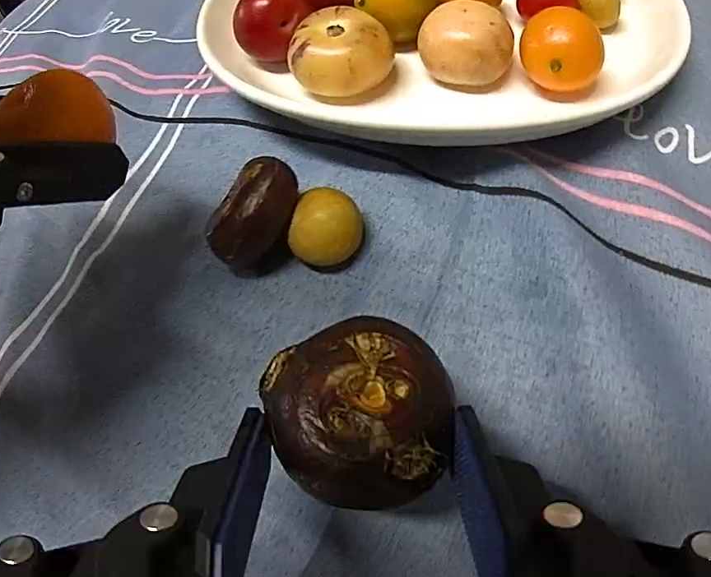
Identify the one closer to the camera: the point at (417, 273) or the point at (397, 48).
The point at (417, 273)
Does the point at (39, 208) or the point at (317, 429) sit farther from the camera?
The point at (39, 208)
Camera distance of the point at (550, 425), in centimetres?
13.7 centimetres
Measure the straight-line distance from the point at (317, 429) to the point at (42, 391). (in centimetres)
14.2 centimetres
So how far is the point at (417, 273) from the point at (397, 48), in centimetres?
12.5 centimetres
